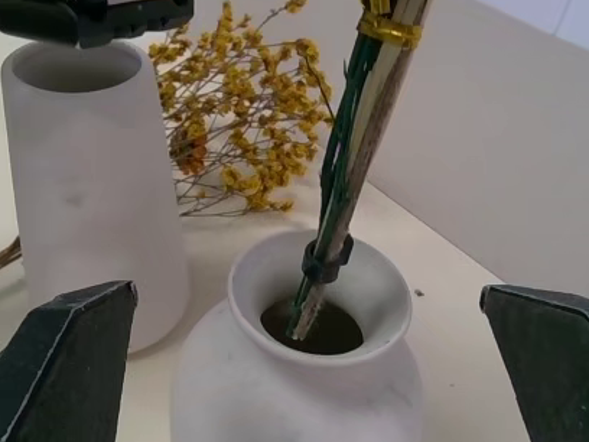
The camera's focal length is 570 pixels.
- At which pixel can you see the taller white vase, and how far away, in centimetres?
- (94,185), 22.4 centimeters
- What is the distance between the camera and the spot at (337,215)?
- I'd estimate 12.4 centimeters.
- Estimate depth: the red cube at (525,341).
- The camera can't see the red cube from here.
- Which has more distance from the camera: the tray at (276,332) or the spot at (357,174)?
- No tray in view, so I can't say.
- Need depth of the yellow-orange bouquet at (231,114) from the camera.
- About 36.6 centimeters.
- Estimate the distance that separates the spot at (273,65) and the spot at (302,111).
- approx 3.4 centimeters
